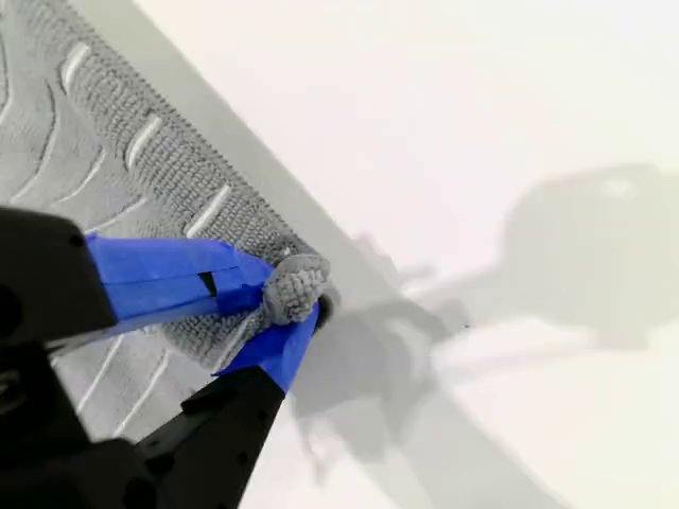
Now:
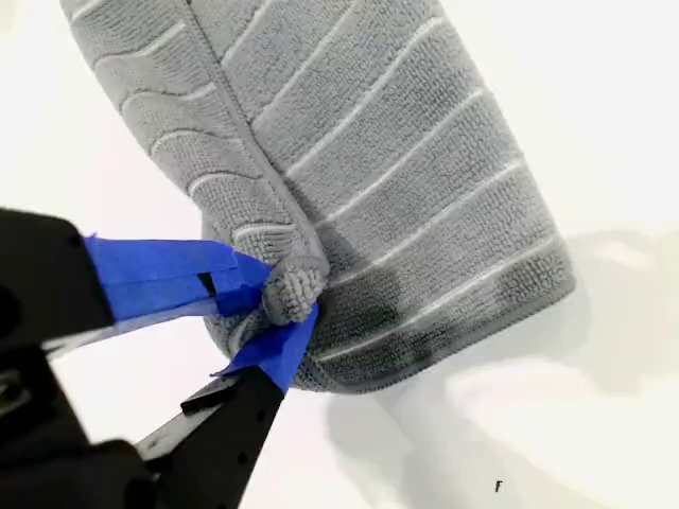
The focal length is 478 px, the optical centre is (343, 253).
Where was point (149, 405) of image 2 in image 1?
out of view
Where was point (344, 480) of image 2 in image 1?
out of view
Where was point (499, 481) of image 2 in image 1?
out of view
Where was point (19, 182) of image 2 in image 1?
out of view
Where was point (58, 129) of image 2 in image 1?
out of view
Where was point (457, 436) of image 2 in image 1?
out of view
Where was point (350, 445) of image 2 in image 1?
out of view
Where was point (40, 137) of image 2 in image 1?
out of view
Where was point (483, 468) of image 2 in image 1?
out of view
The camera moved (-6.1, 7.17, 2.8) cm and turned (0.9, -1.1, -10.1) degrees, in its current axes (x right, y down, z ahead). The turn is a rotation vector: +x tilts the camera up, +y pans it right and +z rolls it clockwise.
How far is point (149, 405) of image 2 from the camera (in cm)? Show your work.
Match in image 1: out of view, so can't triangulate
Depth ≈ 24.1 cm
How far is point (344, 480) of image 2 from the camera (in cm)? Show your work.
Match in image 1: out of view, so can't triangulate
Depth ≈ 19.4 cm
